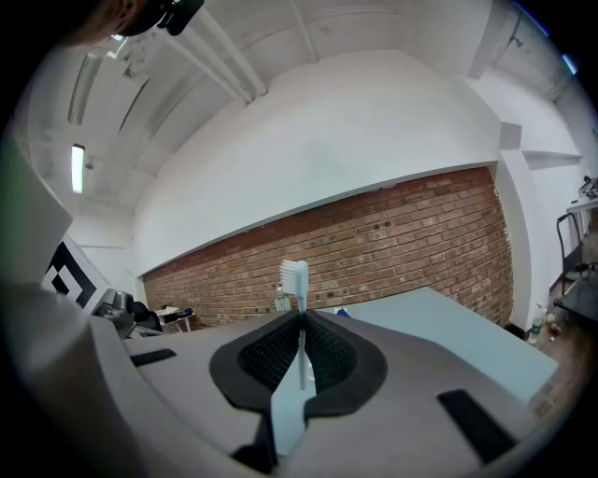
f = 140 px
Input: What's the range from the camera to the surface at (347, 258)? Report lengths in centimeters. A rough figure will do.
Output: 89 cm.
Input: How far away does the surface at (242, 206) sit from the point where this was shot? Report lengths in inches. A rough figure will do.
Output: 40 in.
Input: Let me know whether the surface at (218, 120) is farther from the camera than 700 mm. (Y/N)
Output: Y.
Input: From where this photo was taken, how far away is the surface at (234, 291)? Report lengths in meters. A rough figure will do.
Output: 1.16 m.
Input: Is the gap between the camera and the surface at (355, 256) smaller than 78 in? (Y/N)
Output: Y.
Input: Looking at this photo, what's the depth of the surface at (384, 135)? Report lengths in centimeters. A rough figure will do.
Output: 71 cm.
